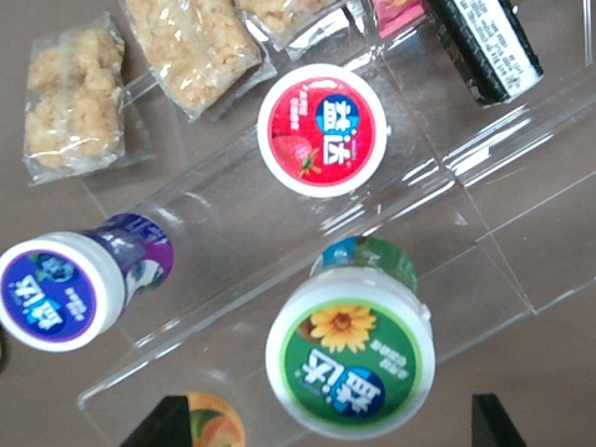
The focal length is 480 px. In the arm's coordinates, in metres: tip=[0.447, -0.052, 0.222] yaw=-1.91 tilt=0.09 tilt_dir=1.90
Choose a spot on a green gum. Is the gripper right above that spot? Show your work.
Green gum: pixel (350, 352)
Spot straight below the gripper: (336, 397)
Gap right in the picture ~ 0.005 m
Gap up in the picture ~ 0.016 m
Picture right, in the arm's axes = (cos(yaw), sin(yaw)) = (cos(-1.91), sin(-1.91)) = (-0.333, -0.943)
Picture up, in the arm's axes = (-sin(yaw), cos(yaw)) = (0.943, -0.333)
Move = gap right * picture right + gap up * picture up = 0.005 * (-0.333, -0.943) + 0.016 * (0.943, -0.333) = (0.013, -0.010) m
Goal = tip + move = (0.447, -0.052) + (0.013, -0.010) = (0.460, -0.062) m
Distance to move = sqrt(0.013**2 + (-0.010)**2) = 0.016 m
Lined up (within 0.02 m)? 0.016 < 0.02, so yes
